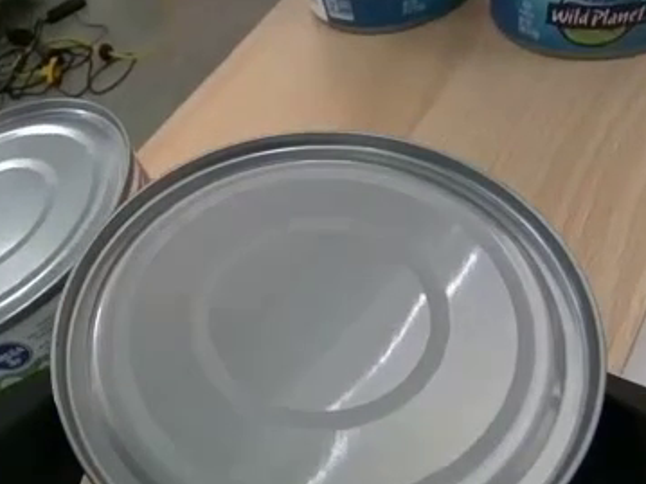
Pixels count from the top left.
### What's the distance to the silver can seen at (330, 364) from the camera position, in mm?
It's 87 mm away.

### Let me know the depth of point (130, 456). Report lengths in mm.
I'd estimate 76 mm.

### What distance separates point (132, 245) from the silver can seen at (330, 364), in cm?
4.0 cm or so.

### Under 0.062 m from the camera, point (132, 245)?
Nope.

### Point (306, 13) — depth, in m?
Somewhere near 0.283 m.

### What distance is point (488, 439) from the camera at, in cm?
The camera is 7.9 cm from point (488, 439).

